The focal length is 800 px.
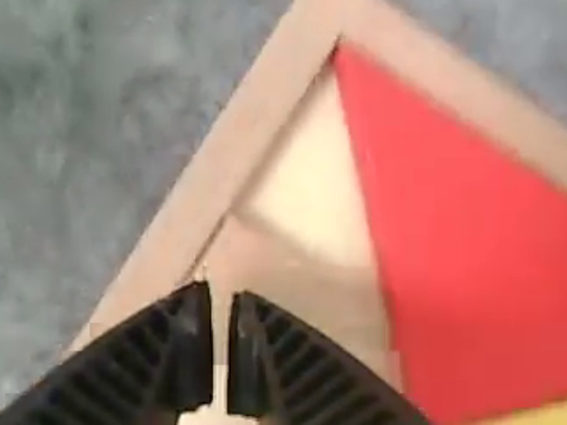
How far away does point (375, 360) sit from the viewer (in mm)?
151

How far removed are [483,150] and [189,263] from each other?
0.187ft

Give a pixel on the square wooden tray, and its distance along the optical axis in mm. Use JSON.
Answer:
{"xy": [226, 157], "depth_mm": 142}

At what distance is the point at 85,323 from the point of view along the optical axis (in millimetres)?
148

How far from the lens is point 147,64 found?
0.488 ft

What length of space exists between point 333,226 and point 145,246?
0.035 m

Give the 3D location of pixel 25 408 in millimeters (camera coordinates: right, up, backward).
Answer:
(-30, -23, -95)

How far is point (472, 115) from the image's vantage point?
0.146 metres

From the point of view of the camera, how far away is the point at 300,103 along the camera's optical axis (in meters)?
0.145

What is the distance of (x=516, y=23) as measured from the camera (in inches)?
6.14

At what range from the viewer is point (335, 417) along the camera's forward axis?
0.324 ft

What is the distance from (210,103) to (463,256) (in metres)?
0.054

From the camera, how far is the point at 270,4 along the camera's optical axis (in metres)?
0.151

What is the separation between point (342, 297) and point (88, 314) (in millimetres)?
47

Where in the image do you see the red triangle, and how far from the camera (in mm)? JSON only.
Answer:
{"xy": [490, 272], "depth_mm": 146}

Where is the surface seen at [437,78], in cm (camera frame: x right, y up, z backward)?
(2.8, 2.4, -14.6)
